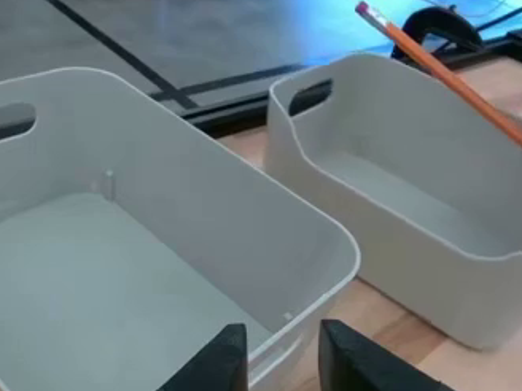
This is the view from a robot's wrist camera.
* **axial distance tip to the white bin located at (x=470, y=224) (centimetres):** 25.8
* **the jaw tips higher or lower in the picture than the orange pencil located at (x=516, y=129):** lower
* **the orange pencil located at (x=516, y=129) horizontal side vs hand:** right
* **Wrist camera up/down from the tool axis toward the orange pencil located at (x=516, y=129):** up
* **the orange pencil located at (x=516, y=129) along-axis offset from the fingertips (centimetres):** 21.4
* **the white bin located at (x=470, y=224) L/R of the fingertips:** right
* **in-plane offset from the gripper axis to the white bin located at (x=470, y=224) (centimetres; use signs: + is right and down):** (15.9, 5.0)
